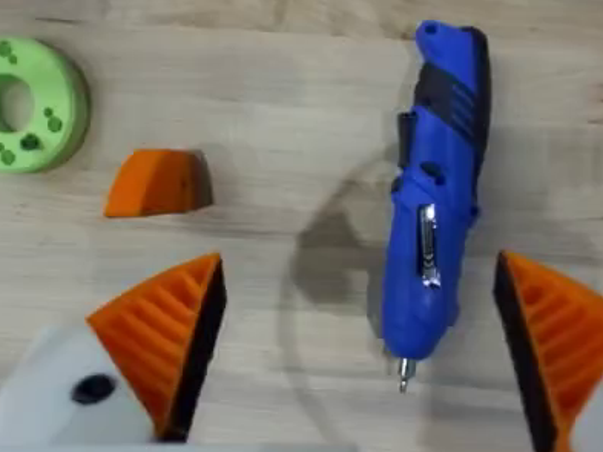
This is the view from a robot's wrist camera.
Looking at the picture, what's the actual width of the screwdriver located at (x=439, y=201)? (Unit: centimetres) 5.3
